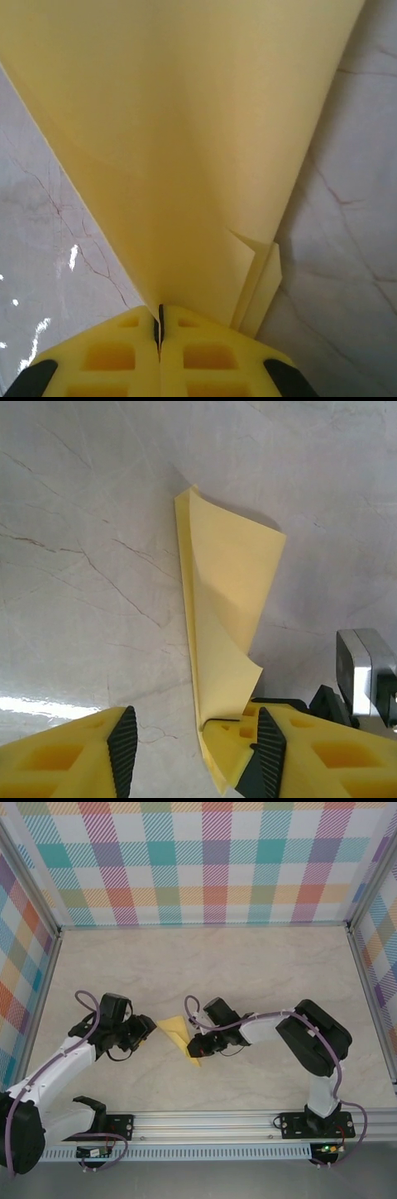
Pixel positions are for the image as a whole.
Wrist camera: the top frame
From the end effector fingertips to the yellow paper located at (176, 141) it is 51 millimetres.
